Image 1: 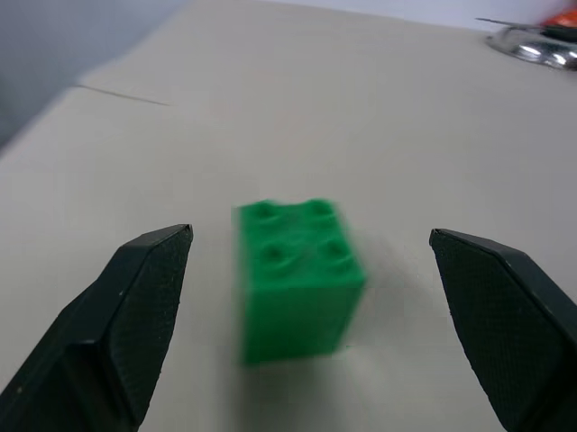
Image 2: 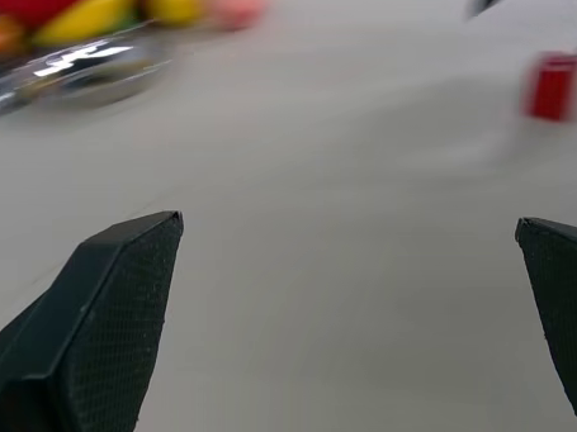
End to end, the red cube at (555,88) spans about 0.045 metres.
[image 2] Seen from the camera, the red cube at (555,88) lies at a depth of 0.349 metres.
